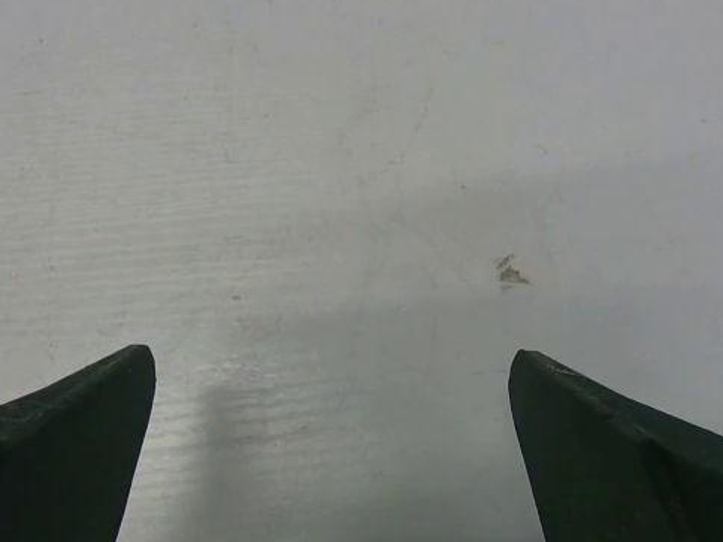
How do the spot at pixel (247, 259) and the spot at pixel (97, 529) compare, which is closer to the camera?
Answer:
the spot at pixel (97, 529)
Could you estimate how far the spot at pixel (177, 90) is from the camera in millimetres?
Answer:
about 220 mm
What's the distance to the spot at pixel (484, 296) from the camera position in millimetres?
Answer:
about 195 mm
Can you estimate how far the spot at pixel (177, 90) is from the spot at pixel (484, 296) in millimetres?
Answer:
about 136 mm
distance camera the spot at pixel (559, 179)
In millimetres, please.
Answer:
about 210 mm
How far away does the spot at pixel (151, 260) sit from the point where this was shot in millimetres?
Answer:
about 197 mm
Estimate the camera's range to the spot at pixel (35, 235). In millimetres, please.
Answer:
about 200 mm
